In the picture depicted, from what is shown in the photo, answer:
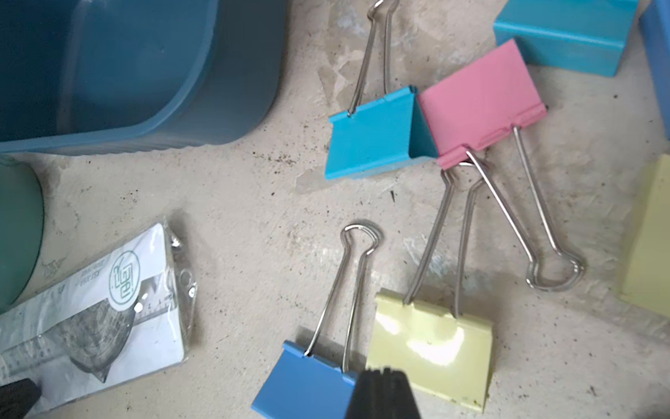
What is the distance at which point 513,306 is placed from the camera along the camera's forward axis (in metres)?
0.16

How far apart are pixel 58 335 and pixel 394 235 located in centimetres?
27.1

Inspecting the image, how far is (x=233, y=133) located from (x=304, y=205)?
5.7 cm

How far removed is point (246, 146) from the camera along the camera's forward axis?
249mm

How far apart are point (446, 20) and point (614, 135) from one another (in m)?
0.10

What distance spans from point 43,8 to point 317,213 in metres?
0.30

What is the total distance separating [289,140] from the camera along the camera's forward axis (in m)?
0.23

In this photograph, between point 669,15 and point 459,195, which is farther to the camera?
point 459,195

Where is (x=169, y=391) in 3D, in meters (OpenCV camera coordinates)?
(-0.100, 0.104, 0.261)

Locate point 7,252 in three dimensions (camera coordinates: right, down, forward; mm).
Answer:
(-250, 29, 332)

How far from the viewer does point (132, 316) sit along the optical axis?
0.897 feet

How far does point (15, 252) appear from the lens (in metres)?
0.34

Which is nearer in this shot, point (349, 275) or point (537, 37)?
point (537, 37)

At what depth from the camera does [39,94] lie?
1.106 ft

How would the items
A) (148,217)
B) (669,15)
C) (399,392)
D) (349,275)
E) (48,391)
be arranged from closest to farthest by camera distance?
(399,392) → (669,15) → (349,275) → (148,217) → (48,391)

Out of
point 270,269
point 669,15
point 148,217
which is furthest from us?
point 148,217

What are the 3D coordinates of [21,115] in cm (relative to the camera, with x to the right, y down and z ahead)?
(-24.0, -7.0, 32.4)

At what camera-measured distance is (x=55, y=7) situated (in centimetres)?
33.8

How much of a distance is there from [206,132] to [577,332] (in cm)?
20.0

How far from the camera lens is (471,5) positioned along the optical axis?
7.19 inches

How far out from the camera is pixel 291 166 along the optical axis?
0.23 m

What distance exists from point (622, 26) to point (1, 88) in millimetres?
407

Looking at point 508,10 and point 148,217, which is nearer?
point 508,10
